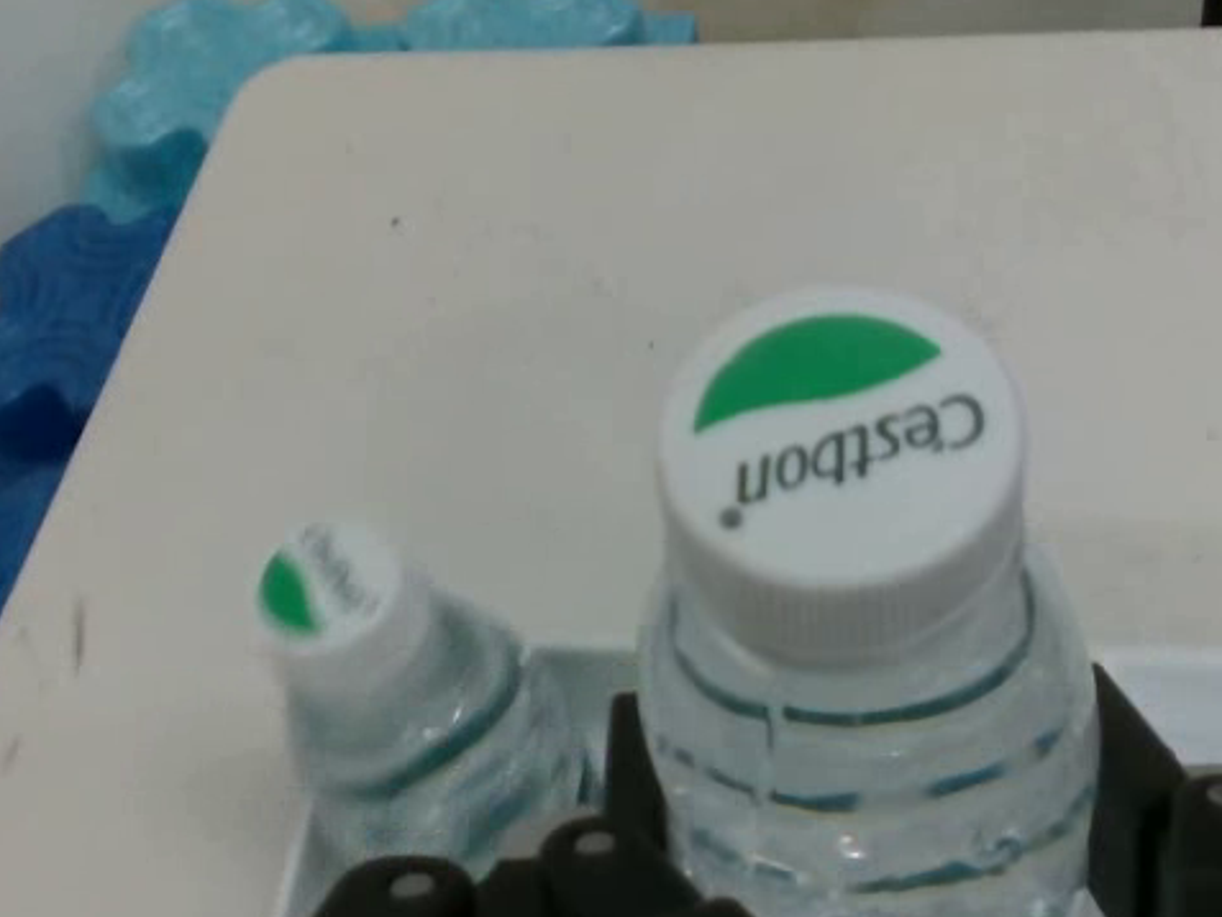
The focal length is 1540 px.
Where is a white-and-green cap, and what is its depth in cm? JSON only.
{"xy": [342, 603], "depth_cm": 28.8}
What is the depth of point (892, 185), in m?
0.584
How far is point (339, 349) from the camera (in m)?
0.598
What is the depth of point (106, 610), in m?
0.551
